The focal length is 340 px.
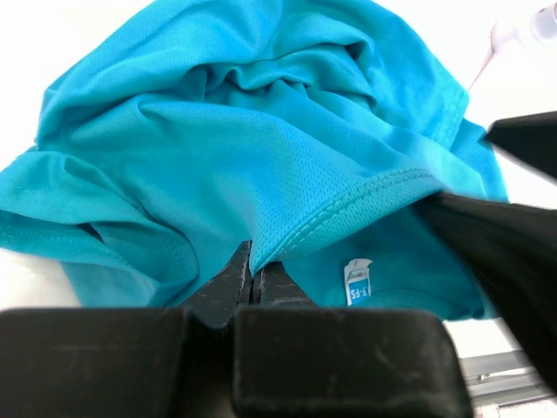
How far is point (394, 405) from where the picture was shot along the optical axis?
0.029 m

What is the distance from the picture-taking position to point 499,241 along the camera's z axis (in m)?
0.105

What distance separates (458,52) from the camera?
313 mm

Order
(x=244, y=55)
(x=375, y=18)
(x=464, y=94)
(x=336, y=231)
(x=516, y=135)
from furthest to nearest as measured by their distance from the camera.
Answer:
1. (x=464, y=94)
2. (x=375, y=18)
3. (x=244, y=55)
4. (x=516, y=135)
5. (x=336, y=231)

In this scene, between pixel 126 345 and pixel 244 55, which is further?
pixel 244 55

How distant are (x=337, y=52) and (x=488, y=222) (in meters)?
0.178

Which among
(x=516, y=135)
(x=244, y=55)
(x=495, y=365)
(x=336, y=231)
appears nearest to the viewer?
(x=336, y=231)

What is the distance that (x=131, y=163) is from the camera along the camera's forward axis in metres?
0.197

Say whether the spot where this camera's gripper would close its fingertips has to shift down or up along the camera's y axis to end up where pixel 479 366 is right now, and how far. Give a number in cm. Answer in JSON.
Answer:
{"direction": "down", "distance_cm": 12.2}

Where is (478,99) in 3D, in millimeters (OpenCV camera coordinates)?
(179, -98, 294)

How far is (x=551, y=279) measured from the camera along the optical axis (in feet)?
0.322

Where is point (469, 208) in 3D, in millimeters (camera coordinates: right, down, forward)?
(65, -1, 111)

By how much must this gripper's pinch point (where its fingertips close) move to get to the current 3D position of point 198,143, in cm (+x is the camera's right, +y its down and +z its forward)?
(-3.5, -5.4, 3.7)

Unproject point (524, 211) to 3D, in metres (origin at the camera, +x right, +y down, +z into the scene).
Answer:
(0.074, 0.000, 0.099)

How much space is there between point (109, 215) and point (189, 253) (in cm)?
4.8

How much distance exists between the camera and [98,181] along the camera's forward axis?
0.194 meters

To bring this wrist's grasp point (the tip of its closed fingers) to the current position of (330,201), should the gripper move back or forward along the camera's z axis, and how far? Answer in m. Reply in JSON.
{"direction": "back", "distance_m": 0.037}

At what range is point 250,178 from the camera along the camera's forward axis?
0.507 ft

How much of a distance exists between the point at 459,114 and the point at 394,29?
84 mm

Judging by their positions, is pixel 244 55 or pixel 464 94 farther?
pixel 464 94

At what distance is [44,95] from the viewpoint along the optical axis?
0.195 meters

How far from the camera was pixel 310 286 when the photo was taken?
0.693ft

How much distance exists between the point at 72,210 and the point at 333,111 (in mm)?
167

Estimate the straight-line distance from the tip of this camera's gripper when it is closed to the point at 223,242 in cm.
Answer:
4.0

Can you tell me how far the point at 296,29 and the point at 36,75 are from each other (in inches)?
6.80

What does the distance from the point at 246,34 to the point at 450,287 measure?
0.203 metres

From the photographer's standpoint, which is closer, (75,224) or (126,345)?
(126,345)
